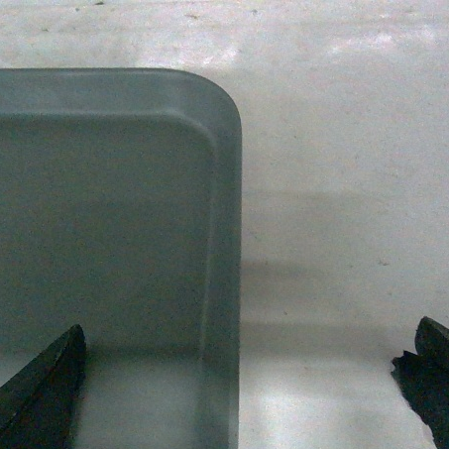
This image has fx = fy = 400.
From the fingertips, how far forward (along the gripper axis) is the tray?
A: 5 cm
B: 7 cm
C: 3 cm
A
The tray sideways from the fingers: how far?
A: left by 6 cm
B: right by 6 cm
A
